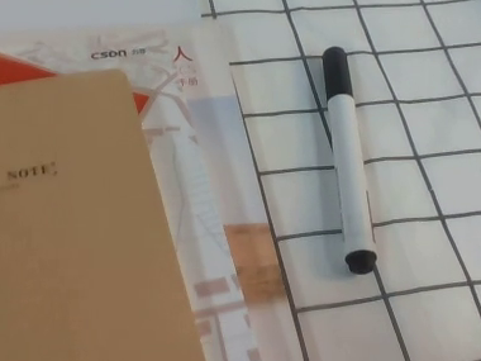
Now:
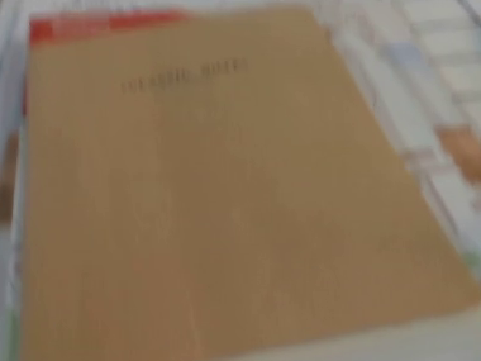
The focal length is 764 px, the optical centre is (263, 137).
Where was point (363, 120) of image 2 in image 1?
[162, 260]
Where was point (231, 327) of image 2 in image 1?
out of view
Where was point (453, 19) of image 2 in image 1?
[279, 55]
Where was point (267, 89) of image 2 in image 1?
[71, 210]
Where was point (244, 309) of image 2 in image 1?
out of view
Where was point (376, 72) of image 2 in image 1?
[187, 166]
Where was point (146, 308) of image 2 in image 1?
out of view
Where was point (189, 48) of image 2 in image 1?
out of view
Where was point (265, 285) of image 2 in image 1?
out of view
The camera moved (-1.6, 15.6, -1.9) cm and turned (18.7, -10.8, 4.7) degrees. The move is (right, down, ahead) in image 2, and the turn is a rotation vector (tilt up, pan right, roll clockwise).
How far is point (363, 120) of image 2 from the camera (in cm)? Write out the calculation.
In image 1: (162, 260)
Lens distortion: small
Corrected for the turn = (162, 260) rotated by (-18.7, 10.8, -4.7) degrees = (327, 542)
Parallax in y = 542 - 120 = 422 px
Pixels from centre = 542 - 137 = 405 px
Depth = (focal length * move down - pixels from centre * move ahead) / parallax = (764 * 15.6 - 405 * (-1.9)) / 422 = (11918.4 - (-769.5)) / 422 = 12687.9 / 422 = 30.1 cm
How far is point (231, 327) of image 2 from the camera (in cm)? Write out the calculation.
In image 1: out of view, so can't triangulate
Depth ~ 22.5 cm
